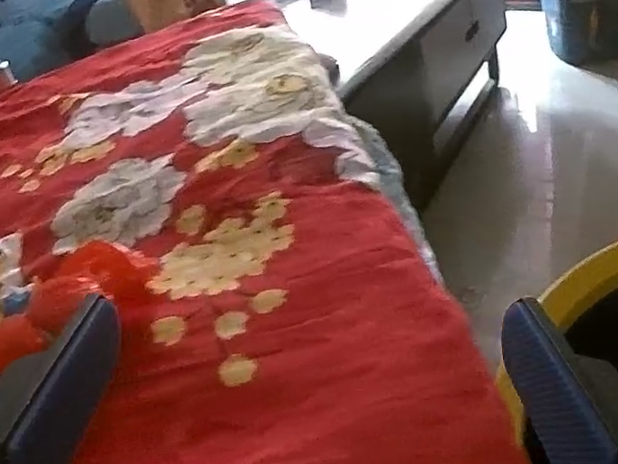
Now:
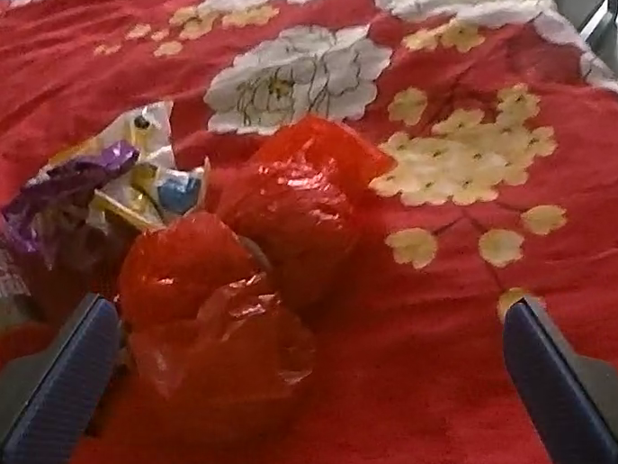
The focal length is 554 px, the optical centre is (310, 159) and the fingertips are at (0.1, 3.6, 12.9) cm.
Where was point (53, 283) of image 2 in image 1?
out of view
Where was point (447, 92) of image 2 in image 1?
[219, 205]
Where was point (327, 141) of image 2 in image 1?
[105, 257]
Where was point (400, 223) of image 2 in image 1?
[163, 313]
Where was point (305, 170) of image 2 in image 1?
[83, 281]
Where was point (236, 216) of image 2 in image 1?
[36, 316]
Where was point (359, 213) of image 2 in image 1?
[126, 308]
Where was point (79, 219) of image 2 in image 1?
out of view
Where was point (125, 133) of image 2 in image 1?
out of view
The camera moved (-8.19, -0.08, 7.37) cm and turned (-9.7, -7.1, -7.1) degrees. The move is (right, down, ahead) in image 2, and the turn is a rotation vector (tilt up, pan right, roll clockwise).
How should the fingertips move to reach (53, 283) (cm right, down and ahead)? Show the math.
In image 1: out of view, so can't triangulate
Depth: about 21.6 cm
Right of the camera: about -11.1 cm
Down from the camera: about 5.3 cm
Offset = (right, down, depth) - fingertips = (-11.1, 5.3, 21.6) - (0.1, 3.6, 12.9) = (-11.2, 1.7, 8.7) cm
Between the fingers? no
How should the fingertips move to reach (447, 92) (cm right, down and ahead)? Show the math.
In image 1: (219, 205)
Lens distortion: small
Corrected for the turn = (219, 205) rotated by (9.7, 7.1, 7.1) degrees = (289, 104)
Shift in x = 289 - 447 = -158 px
Pixels from centre = 289 - 310 = -21 px
Depth = (focal length * move right - pixels from centre * move ahead) / shift = (554 * (-8.19) - (-21) * 7.37) / (-158) = (-4537.26 - (-154.77)) / (-158) = -4382.49 / (-158) = 27.7 cm
Right of the camera: about 7.0 cm
Down from the camera: about -3.5 cm
Offset = (right, down, depth) - fingertips = (7.0, -3.5, 27.7) - (0.1, 3.6, 12.9) = (6.9, -7.1, 14.8) cm
Between the fingers? no
